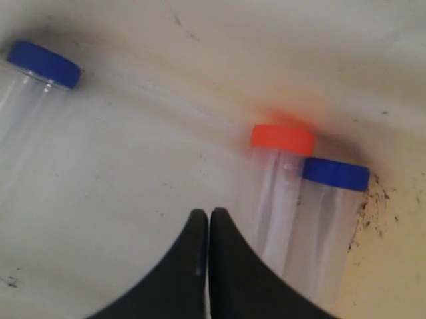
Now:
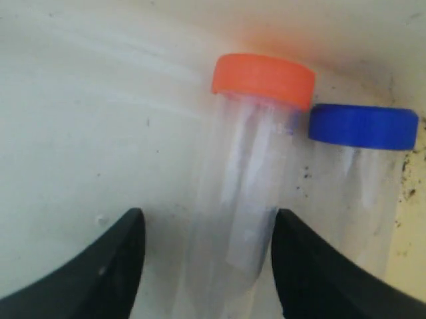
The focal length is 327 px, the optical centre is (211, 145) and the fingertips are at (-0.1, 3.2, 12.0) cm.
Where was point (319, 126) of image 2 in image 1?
[310, 171]
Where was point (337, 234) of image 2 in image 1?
[316, 243]
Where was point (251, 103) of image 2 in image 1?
[275, 153]
